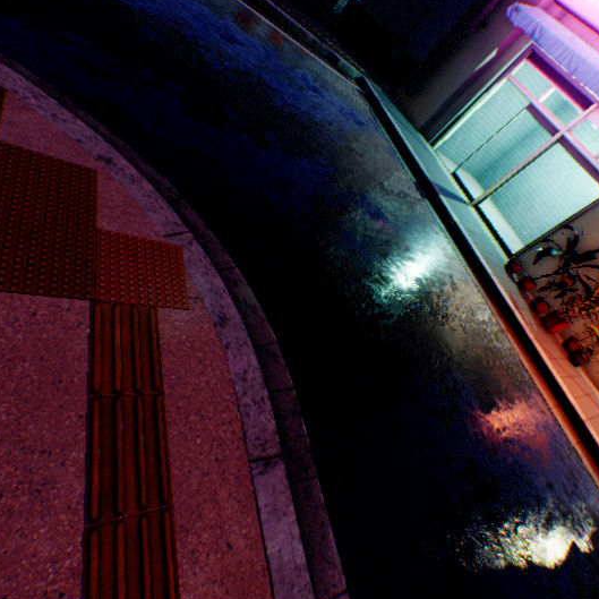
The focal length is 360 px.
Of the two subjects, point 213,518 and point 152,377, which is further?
point 152,377

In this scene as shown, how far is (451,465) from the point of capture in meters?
3.25

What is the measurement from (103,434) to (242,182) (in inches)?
109

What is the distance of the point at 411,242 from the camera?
570cm

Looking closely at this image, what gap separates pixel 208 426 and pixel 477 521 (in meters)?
2.58

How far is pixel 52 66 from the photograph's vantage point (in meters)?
3.00

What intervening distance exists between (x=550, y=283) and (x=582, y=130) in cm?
636

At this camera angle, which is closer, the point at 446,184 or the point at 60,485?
the point at 60,485

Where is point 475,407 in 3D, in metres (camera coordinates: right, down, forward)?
(2.01, 1.22, 4.07)

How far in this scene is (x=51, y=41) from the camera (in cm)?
316

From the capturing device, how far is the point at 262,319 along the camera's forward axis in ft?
9.30

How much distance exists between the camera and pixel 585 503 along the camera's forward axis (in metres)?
4.40

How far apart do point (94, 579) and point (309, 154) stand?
16.4 feet

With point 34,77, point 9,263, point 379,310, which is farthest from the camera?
point 379,310

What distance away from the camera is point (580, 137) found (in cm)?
986

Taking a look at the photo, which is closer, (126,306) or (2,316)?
(2,316)

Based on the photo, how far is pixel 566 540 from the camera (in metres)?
3.70

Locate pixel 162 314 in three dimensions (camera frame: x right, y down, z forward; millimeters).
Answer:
(-773, 79, 2115)

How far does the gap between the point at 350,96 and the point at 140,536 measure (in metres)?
9.44

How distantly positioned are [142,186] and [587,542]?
18.5 ft

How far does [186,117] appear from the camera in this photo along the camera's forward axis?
377 cm

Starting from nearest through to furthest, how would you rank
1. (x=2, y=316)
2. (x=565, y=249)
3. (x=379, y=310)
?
(x=2, y=316), (x=379, y=310), (x=565, y=249)

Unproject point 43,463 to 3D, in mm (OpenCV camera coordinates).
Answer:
(-972, 624, 1471)
